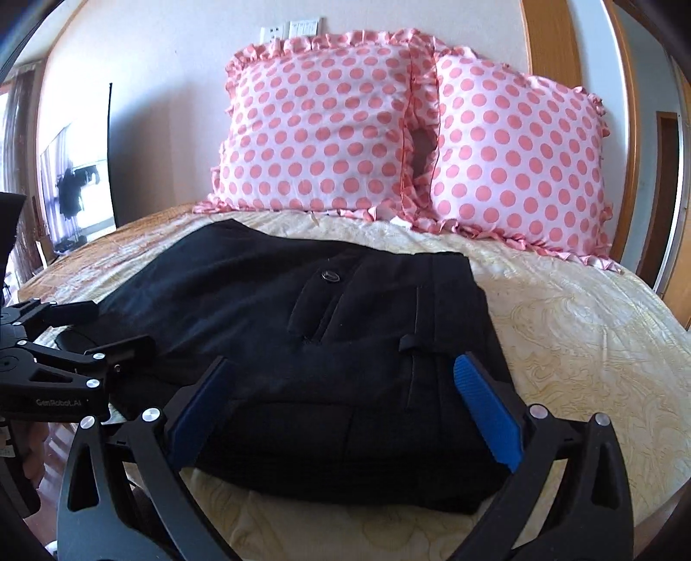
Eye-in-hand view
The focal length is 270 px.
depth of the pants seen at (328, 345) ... 13.9 centimetres
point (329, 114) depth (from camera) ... 45.1 centimetres
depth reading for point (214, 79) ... 54.8 centimetres
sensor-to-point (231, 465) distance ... 9.2 centimetres
